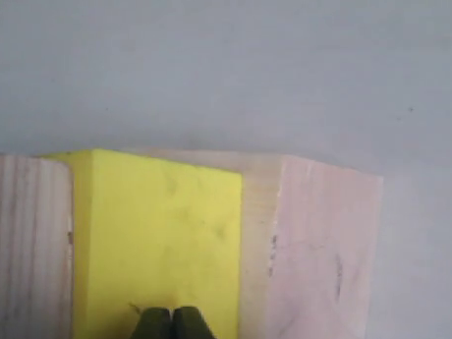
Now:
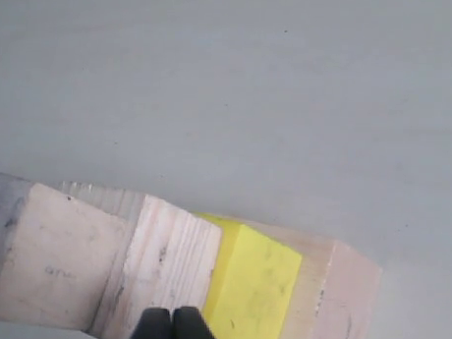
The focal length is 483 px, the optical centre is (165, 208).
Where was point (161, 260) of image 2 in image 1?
out of view
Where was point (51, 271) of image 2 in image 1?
out of view
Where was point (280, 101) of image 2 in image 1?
out of view
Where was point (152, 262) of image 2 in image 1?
out of view
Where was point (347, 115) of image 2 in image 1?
out of view
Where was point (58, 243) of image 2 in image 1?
out of view
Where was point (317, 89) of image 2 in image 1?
out of view
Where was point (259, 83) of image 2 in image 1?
out of view
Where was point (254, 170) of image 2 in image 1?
[208, 66]
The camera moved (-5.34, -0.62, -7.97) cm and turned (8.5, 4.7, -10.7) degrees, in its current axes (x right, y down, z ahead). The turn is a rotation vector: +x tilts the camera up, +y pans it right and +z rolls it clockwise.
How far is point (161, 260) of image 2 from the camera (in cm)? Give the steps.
Match in image 1: out of view, so can't triangulate
Estimated depth ≈ 16.9 cm
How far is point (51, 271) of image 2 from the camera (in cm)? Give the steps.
Match in image 1: out of view, so can't triangulate
Estimated depth ≈ 13.9 cm
